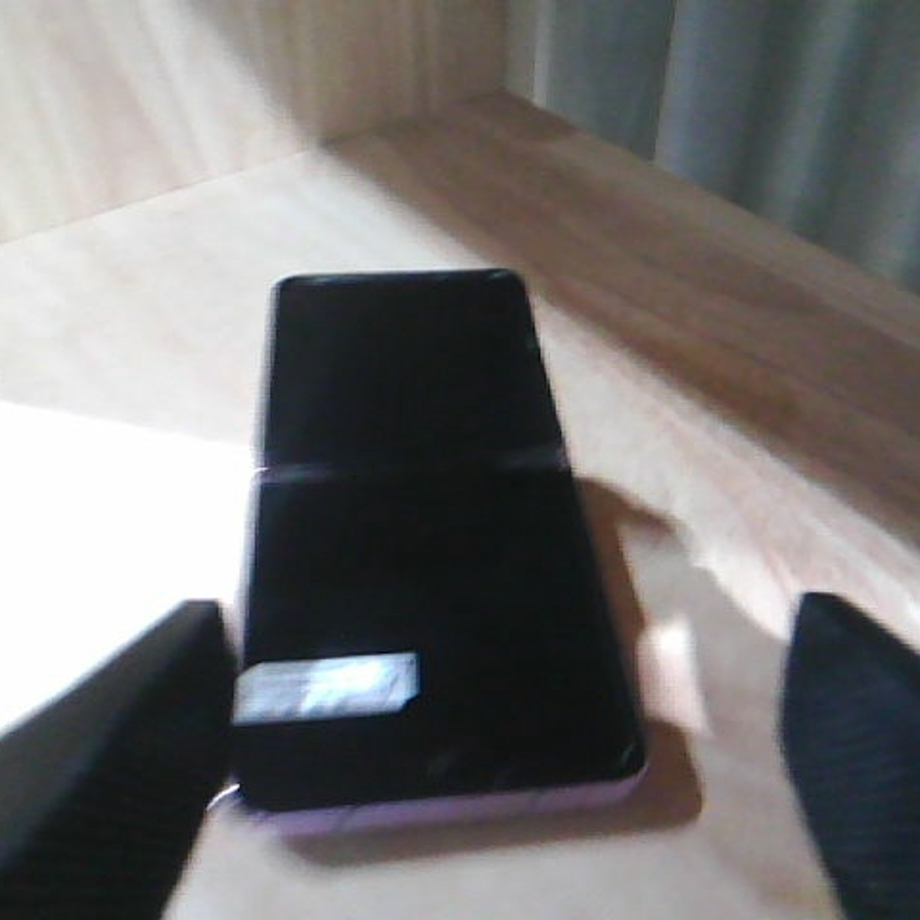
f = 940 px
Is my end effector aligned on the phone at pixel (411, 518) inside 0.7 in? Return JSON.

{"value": false}

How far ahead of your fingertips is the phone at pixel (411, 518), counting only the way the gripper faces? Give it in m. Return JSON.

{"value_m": 0.102}

